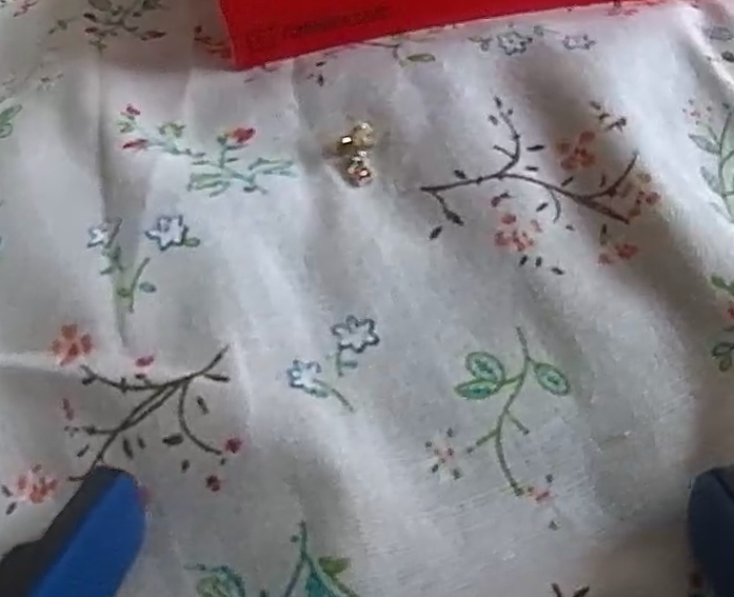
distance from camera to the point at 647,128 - 14.9 cm
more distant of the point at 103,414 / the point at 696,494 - the point at 103,414
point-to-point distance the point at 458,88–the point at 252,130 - 5.6 cm
